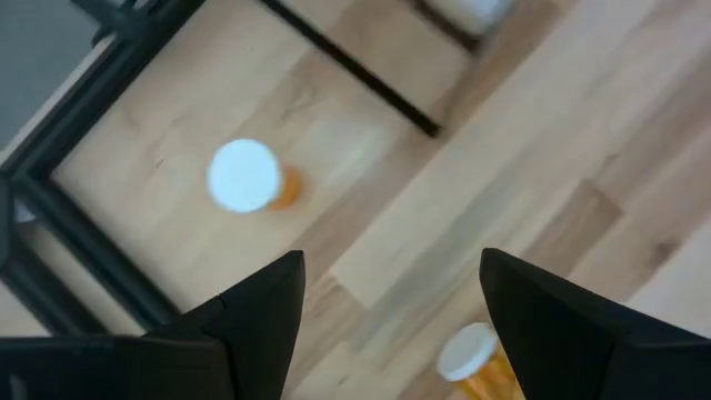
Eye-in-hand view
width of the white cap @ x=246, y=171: 0.048 m.
